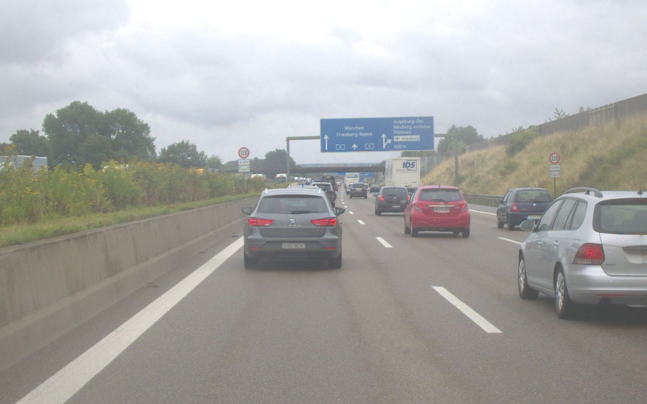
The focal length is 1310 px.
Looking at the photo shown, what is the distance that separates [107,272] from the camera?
1547 centimetres

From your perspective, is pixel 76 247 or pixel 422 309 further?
pixel 422 309

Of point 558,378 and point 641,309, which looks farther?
point 641,309

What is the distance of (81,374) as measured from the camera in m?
10.4

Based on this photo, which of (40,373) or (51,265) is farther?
(51,265)

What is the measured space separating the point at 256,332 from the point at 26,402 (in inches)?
178

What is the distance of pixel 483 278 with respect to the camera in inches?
831

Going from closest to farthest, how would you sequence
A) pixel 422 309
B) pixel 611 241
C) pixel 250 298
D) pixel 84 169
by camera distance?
1. pixel 611 241
2. pixel 422 309
3. pixel 250 298
4. pixel 84 169

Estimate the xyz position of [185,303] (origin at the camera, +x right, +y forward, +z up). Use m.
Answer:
(-1.74, 16.54, -1.27)

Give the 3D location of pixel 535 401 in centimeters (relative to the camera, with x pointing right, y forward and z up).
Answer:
(146, 908, -137)

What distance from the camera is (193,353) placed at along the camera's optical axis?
1163 cm

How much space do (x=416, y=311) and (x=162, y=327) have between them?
341 cm

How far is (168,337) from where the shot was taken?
41.8ft

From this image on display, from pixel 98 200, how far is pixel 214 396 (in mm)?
17395

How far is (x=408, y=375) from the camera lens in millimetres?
10365

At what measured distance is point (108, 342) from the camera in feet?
40.4

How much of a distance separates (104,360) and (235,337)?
194 cm

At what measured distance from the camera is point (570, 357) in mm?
11662

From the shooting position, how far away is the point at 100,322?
1412 centimetres

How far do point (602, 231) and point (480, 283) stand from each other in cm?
723

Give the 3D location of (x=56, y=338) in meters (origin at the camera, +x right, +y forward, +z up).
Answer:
(-2.46, 12.13, -1.25)

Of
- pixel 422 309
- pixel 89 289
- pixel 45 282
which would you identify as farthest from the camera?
pixel 422 309

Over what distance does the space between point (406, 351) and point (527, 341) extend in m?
1.51
